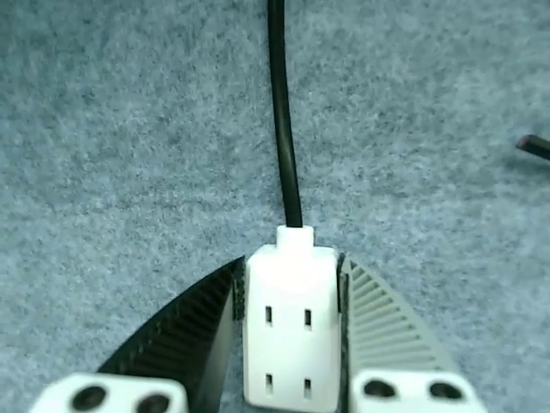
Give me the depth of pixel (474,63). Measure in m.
The camera is 0.097m from pixel (474,63).
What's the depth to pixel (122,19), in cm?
Looks like 11.3cm.
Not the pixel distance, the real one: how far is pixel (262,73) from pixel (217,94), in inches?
They're about 0.6in apart.
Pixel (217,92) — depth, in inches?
About 4.4in.
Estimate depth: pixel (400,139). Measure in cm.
About 10.5cm from the camera.
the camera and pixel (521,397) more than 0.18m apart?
no
